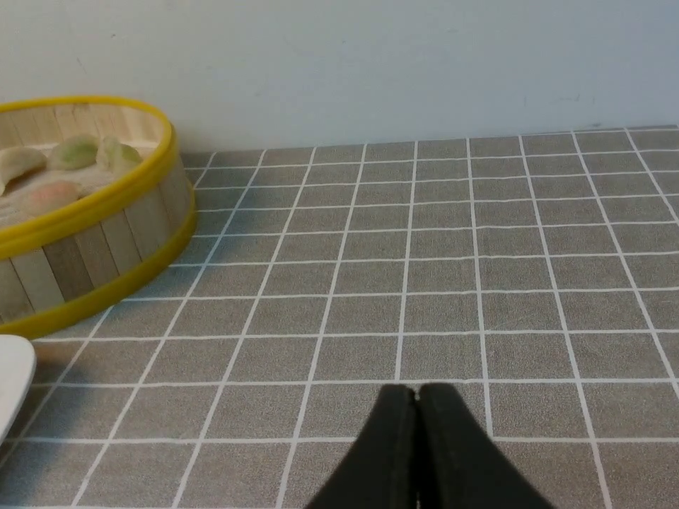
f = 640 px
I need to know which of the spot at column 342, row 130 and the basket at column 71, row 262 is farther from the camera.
spot at column 342, row 130
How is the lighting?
Soft and fairly dim
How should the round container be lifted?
Keep it level so nothing spills
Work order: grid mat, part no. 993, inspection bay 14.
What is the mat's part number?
The mat's part number is 993.
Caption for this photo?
A yellow-rimmed round steamer holding dumpling-like items sits on a grey surface with a white grid.
